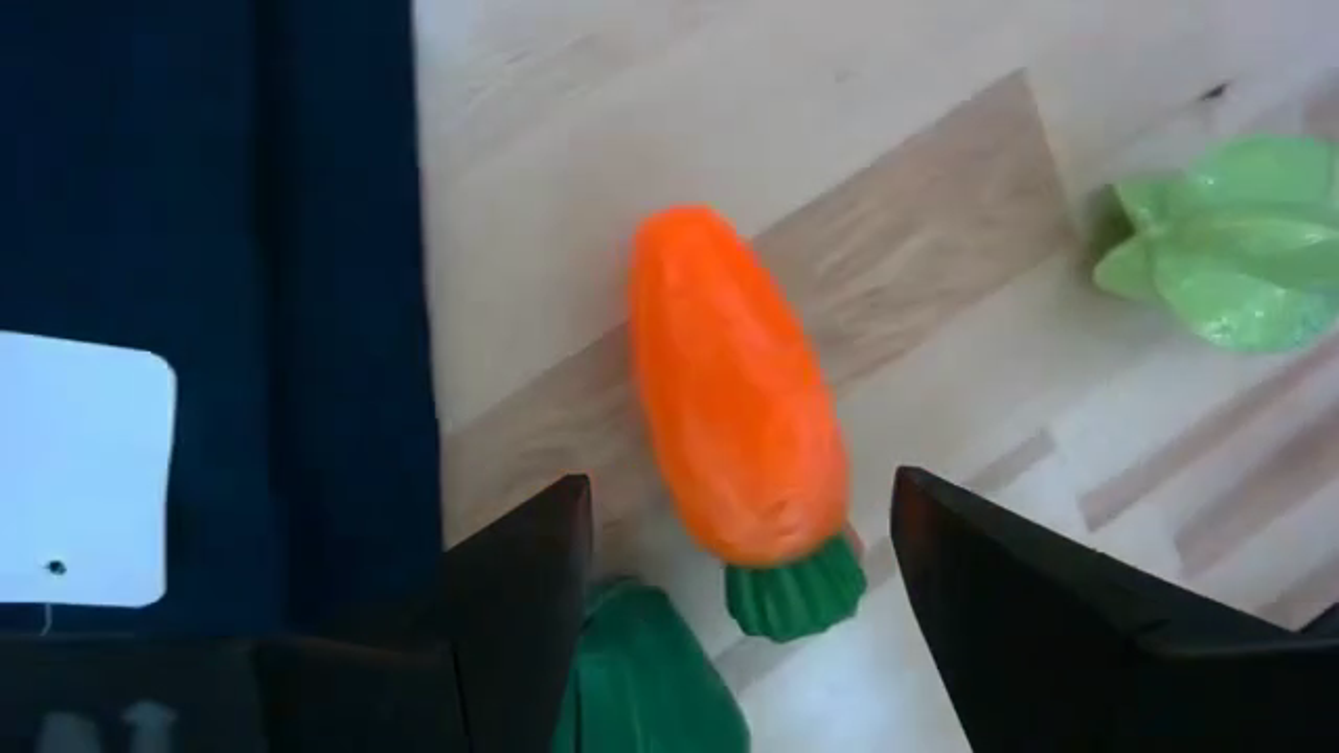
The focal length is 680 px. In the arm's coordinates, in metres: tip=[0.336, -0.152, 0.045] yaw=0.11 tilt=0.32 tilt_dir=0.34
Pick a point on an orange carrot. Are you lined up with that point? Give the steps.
Orange carrot: pixel (737, 408)
Where the gripper would land: (701, 461)
Error right in the image ≈ 0.007 m
Error up in the image ≈ 0.010 m
Image right, in the arm's axes = (cos(yaw), sin(yaw)) = (cos(0.11), sin(0.11)) = (0.994, 0.110)
Image up, in the arm's axes = (-sin(yaw), cos(yaw)) = (-0.110, 0.994)
Move = error right × image right + error up × image up = 0.007 × (0.994, 0.110) + 0.010 × (-0.110, 0.994) = (0.006, 0.011) m
Target = tip + move = (0.336, -0.152) + (0.006, 0.011) = (0.342, -0.141) m
Length of the move = √(0.006² + 0.011²) = 0.013 m
Lined up (within 0.02 m)? 0.013 < 0.02, so yes
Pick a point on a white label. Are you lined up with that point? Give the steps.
White label: pixel (80, 471)
Where the gripper would land: (701, 461)
Error right in the image ≈ -0.106 m
Error up in the image ≈ 0.002 m
Image right, in the arm's axes = (cos(yaw), sin(yaw)) = (cos(0.11), sin(0.11)) = (0.994, 0.110)
Image up, in the arm's axes = (-sin(yaw), cos(yaw)) = (-0.110, 0.994)
Move = error right × image right + error up × image up = -0.106 × (0.994, 0.110) + 0.002 × (-0.110, 0.994) = (-0.106, -0.010) m
Target = tip + move = (0.336, -0.152) + (-0.106, -0.010) = (0.230, -0.162) m
Length of the move = √((-0.106)² + (-0.010)²) = 0.106 m
Lined up (within 0.02 m)? 0.106 ≥ 0.02, so no
